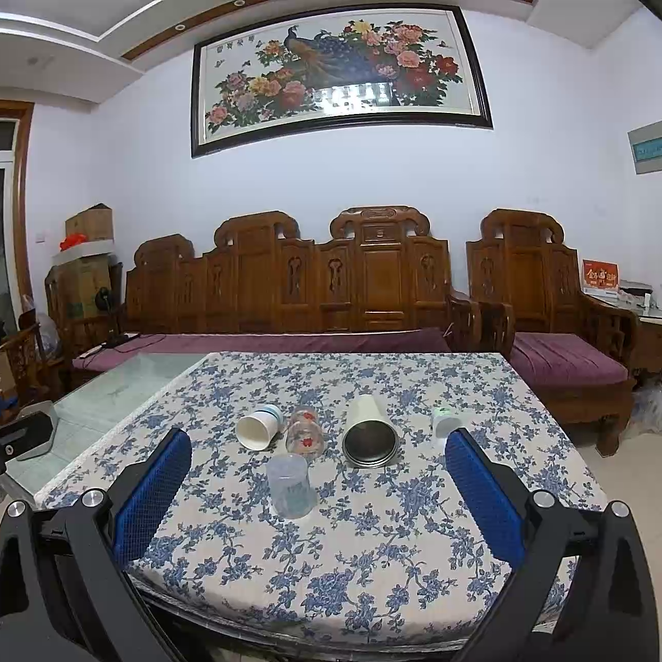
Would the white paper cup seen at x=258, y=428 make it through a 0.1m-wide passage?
yes

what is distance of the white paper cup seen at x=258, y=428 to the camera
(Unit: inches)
The white paper cup seen at x=258, y=428 sits about 21.5in away.

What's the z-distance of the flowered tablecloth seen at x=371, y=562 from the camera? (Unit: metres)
That's 0.311m.

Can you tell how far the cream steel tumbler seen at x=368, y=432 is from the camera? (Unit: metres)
I'd say 0.502m.

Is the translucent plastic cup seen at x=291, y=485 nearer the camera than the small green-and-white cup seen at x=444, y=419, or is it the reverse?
The translucent plastic cup is nearer the lens.

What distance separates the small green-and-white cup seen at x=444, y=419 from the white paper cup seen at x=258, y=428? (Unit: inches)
Estimated: 13.0in.

